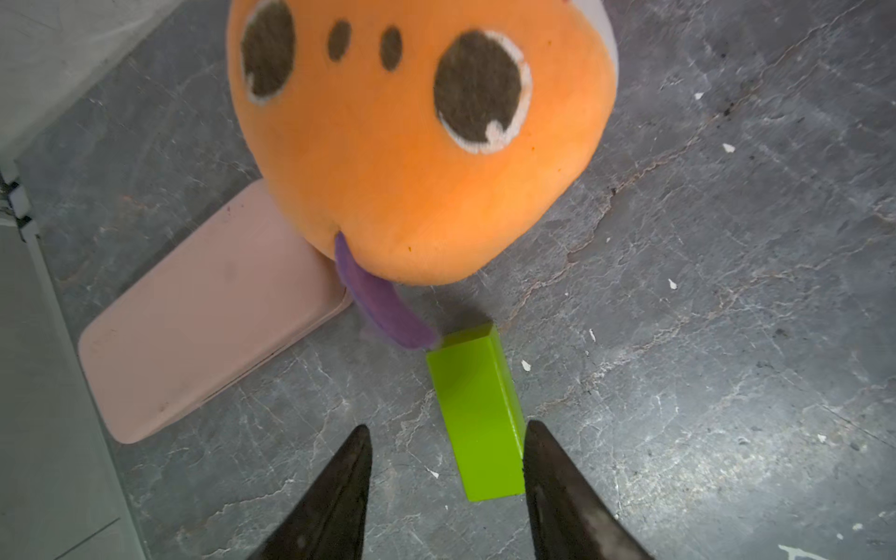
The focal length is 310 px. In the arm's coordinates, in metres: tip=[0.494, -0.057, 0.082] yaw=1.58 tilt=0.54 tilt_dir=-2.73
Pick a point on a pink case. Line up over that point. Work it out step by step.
Pink case: pixel (209, 311)
Where the gripper would land: (464, 404)
Gap right in the image ≈ -0.126 m
Gap up in the image ≈ 0.032 m
Image right, in the arm's axes = (cos(yaw), sin(yaw)) = (cos(1.58), sin(1.58)) = (-0.009, 1.000)
Image up, in the arm's axes = (-sin(yaw), cos(yaw)) = (-1.000, -0.009)
Move = gap right * image right + gap up * image up = -0.126 * (-0.009, 1.000) + 0.032 * (-1.000, -0.009) = (-0.031, -0.126) m
New position = tip + move = (0.494, -0.057) + (-0.031, -0.126) = (0.463, -0.183) m
Distance to move = sqrt((-0.031)^2 + (-0.126)^2) = 0.130 m
Lined up to begin with (within 0.02 m)? 0.130 >= 0.02, so no
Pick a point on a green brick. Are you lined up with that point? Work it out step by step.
Green brick: pixel (472, 417)
Where the gripper would land: (464, 404)
Gap right in the image ≈ 0.003 m
Gap up in the image ≈ -0.005 m
Image right, in the arm's axes = (cos(yaw), sin(yaw)) = (cos(1.58), sin(1.58)) = (-0.009, 1.000)
Image up, in the arm's axes = (-sin(yaw), cos(yaw)) = (-1.000, -0.009)
Move = gap right * image right + gap up * image up = 0.003 * (-0.009, 1.000) + (-0.005) * (-1.000, -0.009) = (0.005, 0.003) m
New position = tip + move = (0.494, -0.057) + (0.005, 0.003) = (0.499, -0.054) m
Distance to move = sqrt(0.005^2 + 0.003^2) = 0.006 m
Lined up (within 0.02 m)? 0.006 < 0.02, so yes
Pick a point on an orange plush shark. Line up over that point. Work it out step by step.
Orange plush shark: pixel (417, 144)
Where the gripper would land: (464, 404)
Gap right in the image ≈ 0.000 m
Gap up in the image ≈ 0.076 m
Image right, in the arm's axes = (cos(yaw), sin(yaw)) = (cos(1.58), sin(1.58)) = (-0.009, 1.000)
Image up, in the arm's axes = (-sin(yaw), cos(yaw)) = (-1.000, -0.009)
Move = gap right * image right + gap up * image up = 0.000 * (-0.009, 1.000) + 0.076 * (-1.000, -0.009) = (-0.076, -0.001) m
New position = tip + move = (0.494, -0.057) + (-0.076, -0.001) = (0.418, -0.058) m
Distance to move = sqrt((-0.076)^2 + (-0.001)^2) = 0.076 m
Lined up to begin with (within 0.02 m)? 0.076 >= 0.02, so no
